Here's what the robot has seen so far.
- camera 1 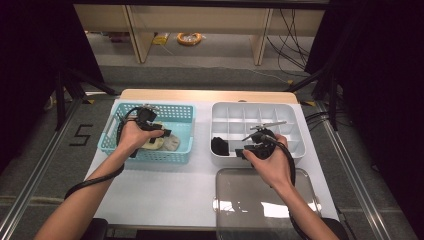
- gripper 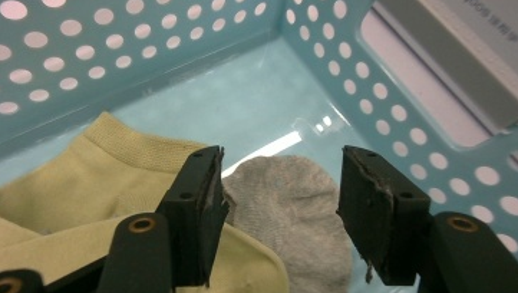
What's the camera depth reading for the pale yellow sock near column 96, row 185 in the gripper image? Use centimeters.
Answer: 15.7
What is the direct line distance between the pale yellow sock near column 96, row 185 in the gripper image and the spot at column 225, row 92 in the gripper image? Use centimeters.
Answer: 8.9
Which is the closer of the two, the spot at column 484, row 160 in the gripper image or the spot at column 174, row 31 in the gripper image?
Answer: spot at column 484, row 160 in the gripper image
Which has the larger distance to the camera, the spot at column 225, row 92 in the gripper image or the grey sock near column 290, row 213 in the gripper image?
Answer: spot at column 225, row 92 in the gripper image
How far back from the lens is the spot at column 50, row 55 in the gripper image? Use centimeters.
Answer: 14.3
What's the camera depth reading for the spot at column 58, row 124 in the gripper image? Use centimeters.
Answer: 17.2
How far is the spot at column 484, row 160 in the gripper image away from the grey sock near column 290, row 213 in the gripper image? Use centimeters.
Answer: 9.0
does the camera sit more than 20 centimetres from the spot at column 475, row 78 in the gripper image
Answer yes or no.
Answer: no
